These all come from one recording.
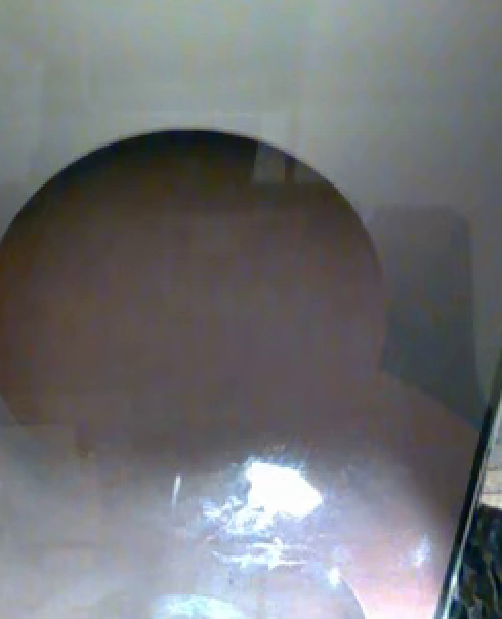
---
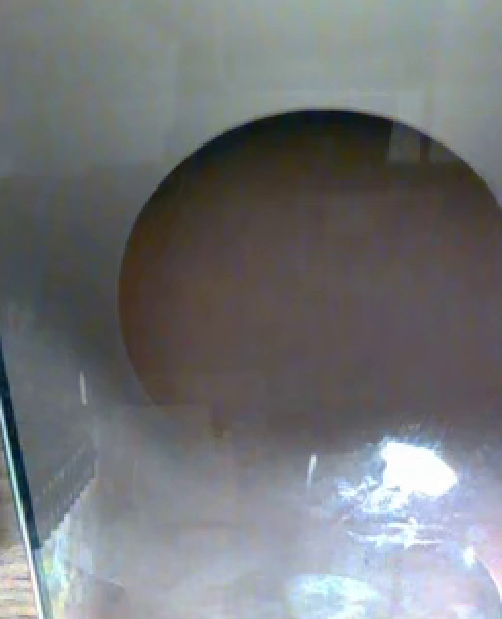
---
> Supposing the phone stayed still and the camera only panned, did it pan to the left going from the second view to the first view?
no
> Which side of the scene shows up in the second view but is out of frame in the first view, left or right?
left
